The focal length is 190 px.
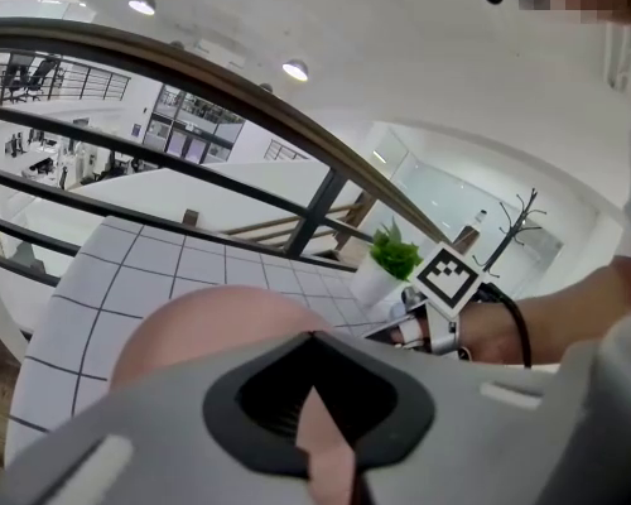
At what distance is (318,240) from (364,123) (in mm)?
2442

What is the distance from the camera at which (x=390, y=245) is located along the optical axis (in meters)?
0.368

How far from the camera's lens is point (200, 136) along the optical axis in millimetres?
5186

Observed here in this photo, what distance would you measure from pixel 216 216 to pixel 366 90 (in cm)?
333.6

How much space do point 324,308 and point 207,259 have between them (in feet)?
0.701

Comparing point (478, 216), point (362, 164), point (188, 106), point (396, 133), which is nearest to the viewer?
point (362, 164)

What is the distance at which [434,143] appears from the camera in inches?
121.12

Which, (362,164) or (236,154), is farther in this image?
(236,154)

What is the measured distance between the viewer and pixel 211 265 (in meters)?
0.257

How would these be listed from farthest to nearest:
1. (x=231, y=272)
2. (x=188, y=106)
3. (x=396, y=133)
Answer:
(x=188, y=106) → (x=396, y=133) → (x=231, y=272)

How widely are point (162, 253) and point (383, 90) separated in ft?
12.179

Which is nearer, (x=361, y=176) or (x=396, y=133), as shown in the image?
(x=361, y=176)

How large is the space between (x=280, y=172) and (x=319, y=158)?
160.0cm

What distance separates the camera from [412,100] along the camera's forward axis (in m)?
2.031

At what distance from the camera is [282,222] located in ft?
7.297

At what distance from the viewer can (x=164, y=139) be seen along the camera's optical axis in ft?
14.919

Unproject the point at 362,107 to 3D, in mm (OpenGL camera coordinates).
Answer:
(856, 2513, -2759)

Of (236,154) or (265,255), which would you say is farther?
(236,154)

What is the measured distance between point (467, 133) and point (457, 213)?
6.586ft

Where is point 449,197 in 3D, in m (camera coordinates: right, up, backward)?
(2.683, 1.057, -3.259)

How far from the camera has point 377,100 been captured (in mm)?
2498

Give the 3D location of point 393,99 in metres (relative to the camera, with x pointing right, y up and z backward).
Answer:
(1.215, 2.317, -2.279)

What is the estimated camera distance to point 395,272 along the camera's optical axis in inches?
14.06
